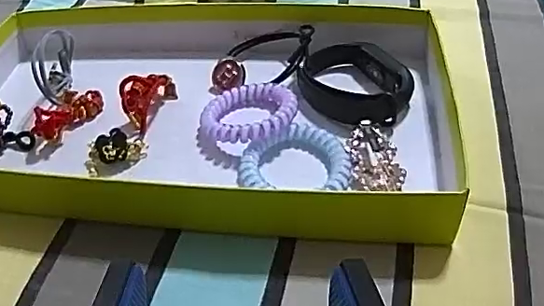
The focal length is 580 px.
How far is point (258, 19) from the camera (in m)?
0.346
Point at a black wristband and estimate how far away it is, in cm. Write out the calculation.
Pixel: (342, 106)
Edges: (298, 83), (413, 83)
Apparent size = 413 − 298 = 115 px
Actual size ≈ 6.2 cm
Distance = focal length × actual size ÷ apparent size = 580 × 6.2 ÷ 115 = 31.3 cm
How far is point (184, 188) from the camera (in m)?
0.233
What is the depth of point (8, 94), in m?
0.350
